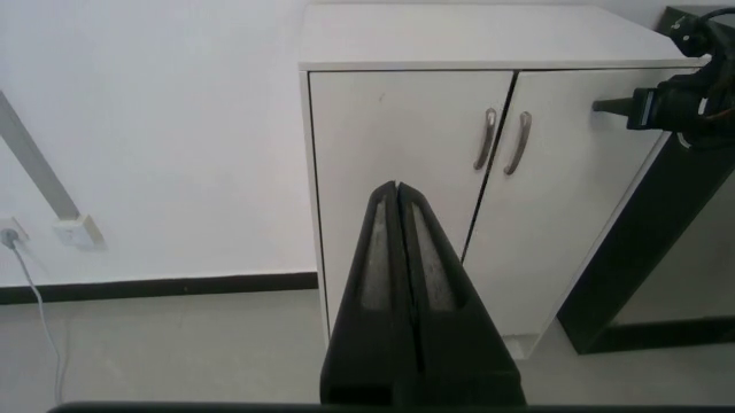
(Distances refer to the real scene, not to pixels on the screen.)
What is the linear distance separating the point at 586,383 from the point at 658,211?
1.686 feet

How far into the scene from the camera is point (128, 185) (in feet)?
2.73

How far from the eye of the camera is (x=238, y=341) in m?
1.00

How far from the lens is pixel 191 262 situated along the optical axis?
1.01 m

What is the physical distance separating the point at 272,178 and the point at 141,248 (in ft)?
1.37

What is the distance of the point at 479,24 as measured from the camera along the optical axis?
1.773ft

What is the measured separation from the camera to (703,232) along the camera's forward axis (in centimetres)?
70.0

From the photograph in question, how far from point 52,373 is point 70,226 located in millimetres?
395

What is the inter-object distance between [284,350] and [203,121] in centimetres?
61.1

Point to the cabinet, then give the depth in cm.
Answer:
[402, 127], 47.6 cm

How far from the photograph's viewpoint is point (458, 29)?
51.8 centimetres

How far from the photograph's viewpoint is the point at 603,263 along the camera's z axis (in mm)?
867

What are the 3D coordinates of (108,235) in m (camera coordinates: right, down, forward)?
(-0.639, 0.060, 0.926)

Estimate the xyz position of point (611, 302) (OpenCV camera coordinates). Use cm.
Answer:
(55.9, 20.7, 85.1)

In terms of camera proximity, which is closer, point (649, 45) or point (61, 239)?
point (649, 45)

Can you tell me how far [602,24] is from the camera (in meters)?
0.57

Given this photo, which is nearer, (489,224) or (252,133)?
(489,224)
